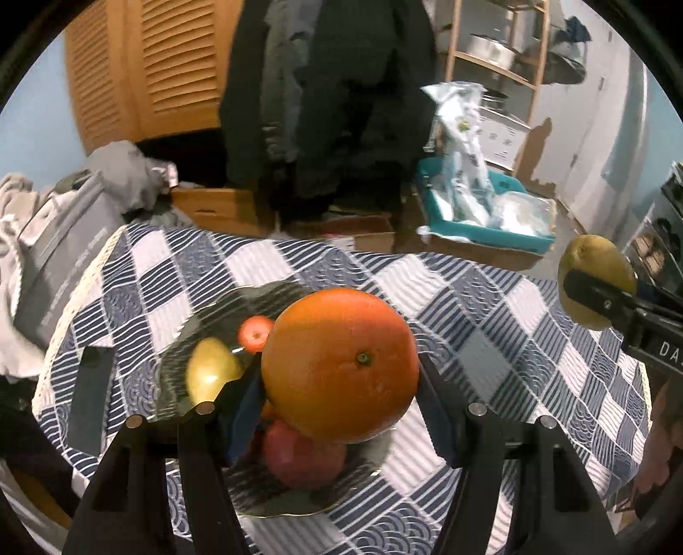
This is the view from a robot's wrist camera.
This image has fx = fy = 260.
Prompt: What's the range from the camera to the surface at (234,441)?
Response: About 6.5 cm from the camera.

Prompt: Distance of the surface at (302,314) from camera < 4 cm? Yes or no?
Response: no

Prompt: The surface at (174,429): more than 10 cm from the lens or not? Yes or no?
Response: no

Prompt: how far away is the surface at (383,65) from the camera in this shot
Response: I'd estimate 36.4 cm.

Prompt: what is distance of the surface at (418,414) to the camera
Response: Close to 23.7 cm.

